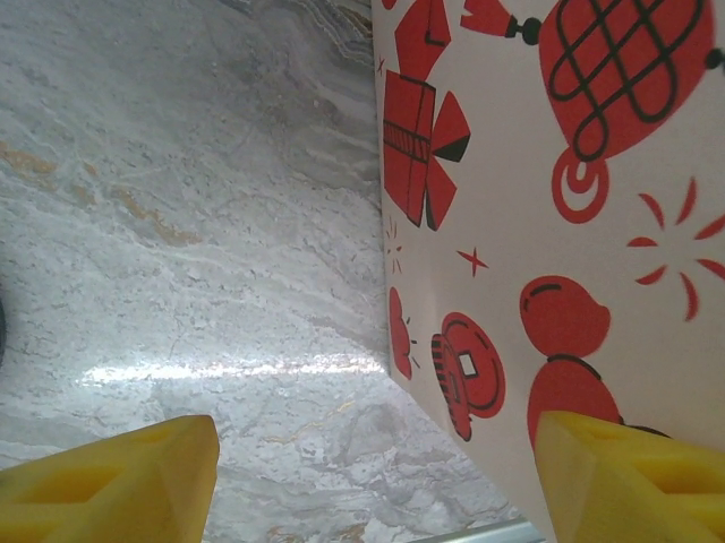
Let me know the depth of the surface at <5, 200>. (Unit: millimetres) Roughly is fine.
Around 153 millimeters.
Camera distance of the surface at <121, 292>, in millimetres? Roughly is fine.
Estimated at 172 millimeters.
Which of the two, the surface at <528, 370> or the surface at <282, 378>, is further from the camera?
The surface at <282, 378> is the more distant one.
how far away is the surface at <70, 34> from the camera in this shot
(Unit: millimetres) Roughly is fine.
150 millimeters or so.
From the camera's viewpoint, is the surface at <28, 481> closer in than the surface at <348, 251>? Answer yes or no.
Yes
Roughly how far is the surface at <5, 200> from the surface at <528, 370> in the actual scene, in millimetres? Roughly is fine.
About 179 millimeters.
